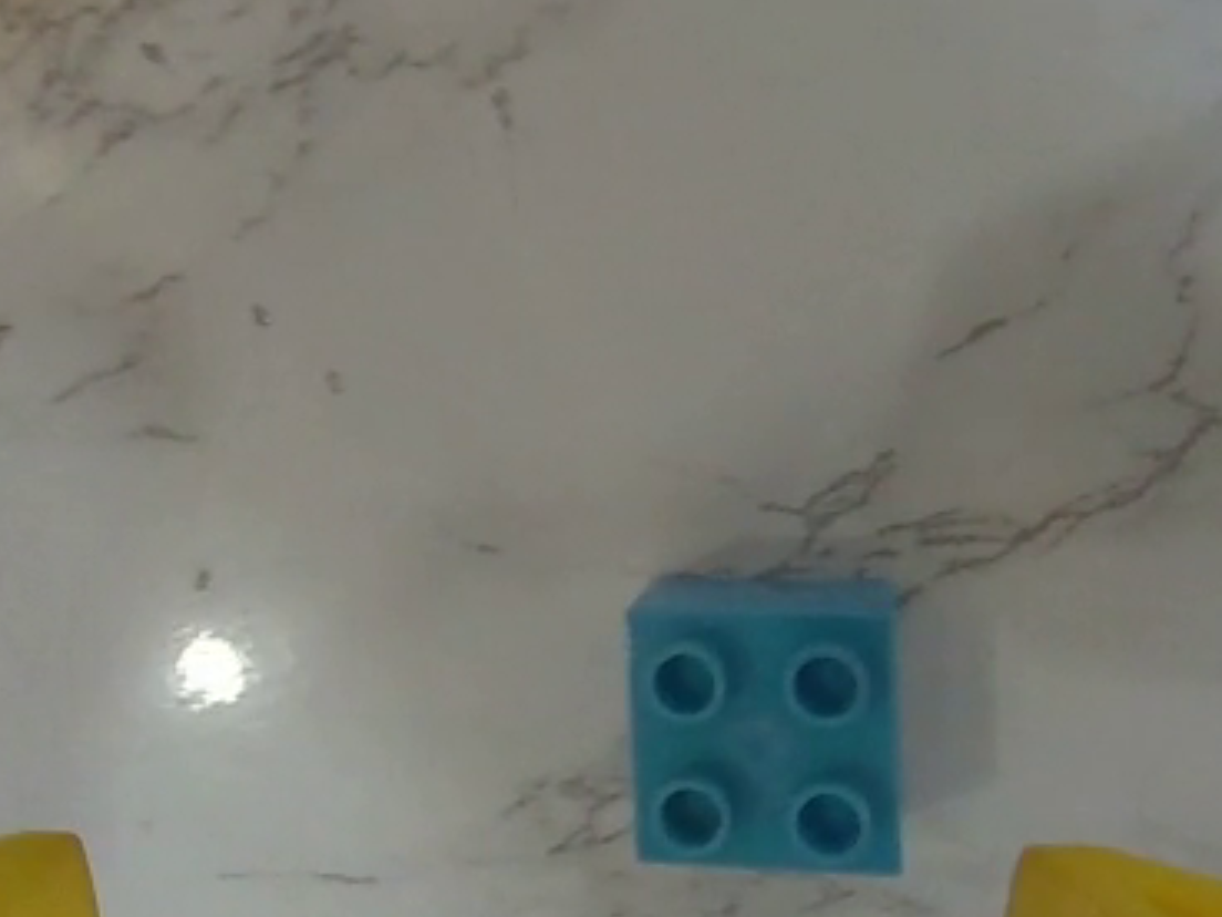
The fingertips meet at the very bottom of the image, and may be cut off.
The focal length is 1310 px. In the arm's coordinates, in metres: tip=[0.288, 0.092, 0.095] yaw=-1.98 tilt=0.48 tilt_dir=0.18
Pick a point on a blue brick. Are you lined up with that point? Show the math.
Blue brick: pixel (762, 679)
Spot straight below the gripper: (702, 696)
Offset right in the picture ≈ 0.007 m
Offset up in the picture ≈ 0.002 m
Picture right, in the arm's axes = (cos(yaw), sin(yaw)) = (cos(-1.98), sin(-1.98)) = (-0.398, -0.917)
Picture up, in the arm's axes = (-sin(yaw), cos(yaw)) = (0.917, -0.398)
Move = offset right * picture right + offset up * picture up = 0.007 * (-0.398, -0.917) + 0.002 * (0.917, -0.398) = (-0.001, -0.007) m
New position = tip + move = (0.288, 0.092) + (-0.001, -0.007) = (0.287, 0.085) m
Length of the move = sqrt((-0.001)^2 + (-0.007)^2) = 0.007 m
Lined up (within 0.02 m)? 0.007 < 0.02, so yes
